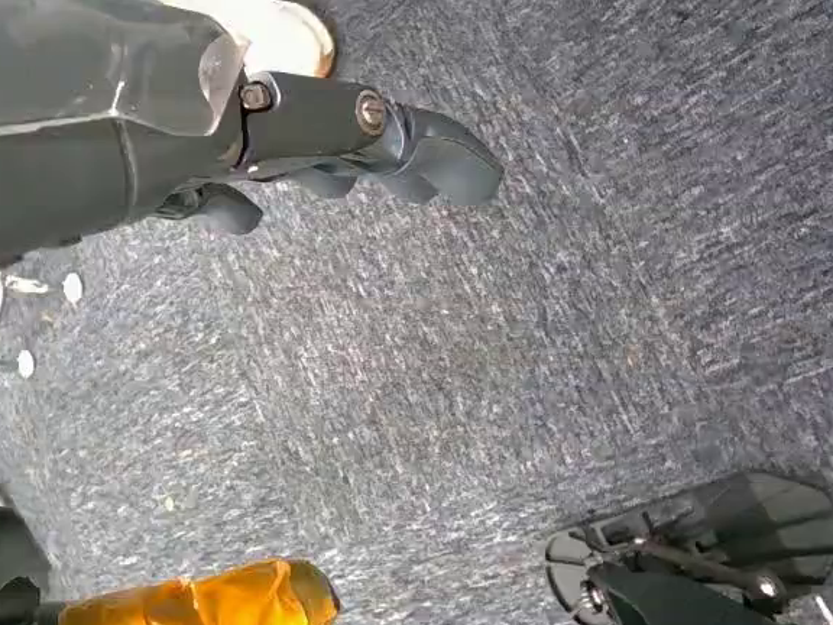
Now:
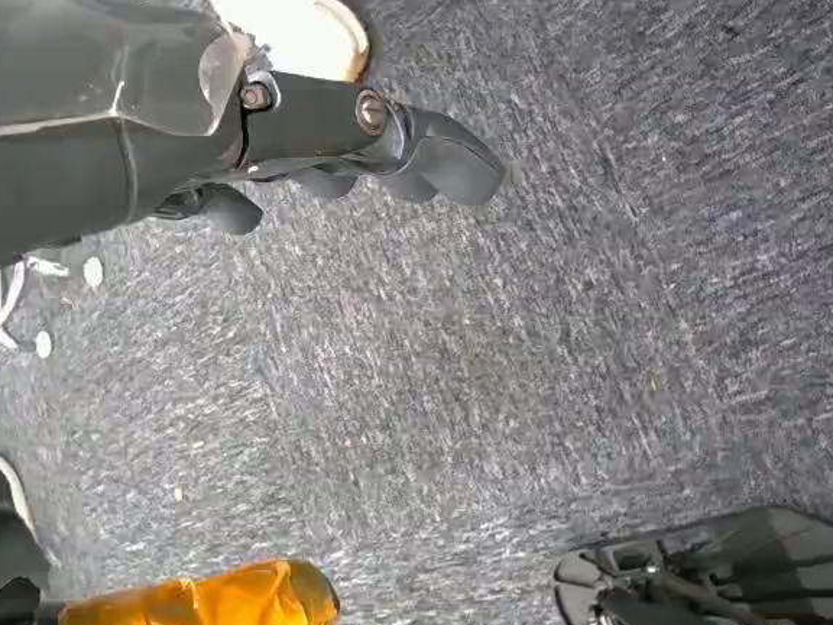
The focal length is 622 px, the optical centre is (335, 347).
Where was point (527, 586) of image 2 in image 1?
[520, 569]
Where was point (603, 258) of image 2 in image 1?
[574, 240]
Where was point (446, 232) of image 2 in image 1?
[419, 225]
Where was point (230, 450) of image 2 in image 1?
[219, 456]
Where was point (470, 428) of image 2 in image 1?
[455, 417]
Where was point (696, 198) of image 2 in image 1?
[659, 177]
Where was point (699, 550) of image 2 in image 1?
[684, 519]
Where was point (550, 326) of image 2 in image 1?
[527, 310]
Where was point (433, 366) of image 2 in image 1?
[415, 358]
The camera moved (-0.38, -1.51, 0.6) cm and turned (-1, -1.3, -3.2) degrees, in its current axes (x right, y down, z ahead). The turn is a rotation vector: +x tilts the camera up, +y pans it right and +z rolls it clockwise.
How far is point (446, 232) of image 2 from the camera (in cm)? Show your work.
Same point in image 1: (419, 225)
Lens distortion: small
Corrected for the turn = (419, 225) rotated by (1, 1.3, 3.2) degrees = (441, 219)
Shift in y = 219 - 232 = -13 px
Pixels from centre = 219 - 347 = -128 px
Depth = (focal length × move down - pixels from centre × move ahead) / shift = (622 × (-1.51) - (-128) × 0.6) / (-13) = (-939.22 - (-76.8)) / (-13) = -862.42 / (-13) = 66.3 cm
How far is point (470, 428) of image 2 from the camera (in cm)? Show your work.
Same point in image 1: (455, 417)
Lens distortion: small
Corrected for the turn = (455, 417) rotated by (1, 1.3, 3.2) degrees = (466, 413)
Shift in y = 413 - 428 = -15 px
Pixels from centre = 413 - 347 = 66 px
Depth = (focal length × move down - pixels from centre × move ahead) / shift = (622 × (-1.51) - 66 × 0.6) / (-15) = (-939.22 - 39.6) / (-15) = -978.82 / (-15) = 65.3 cm
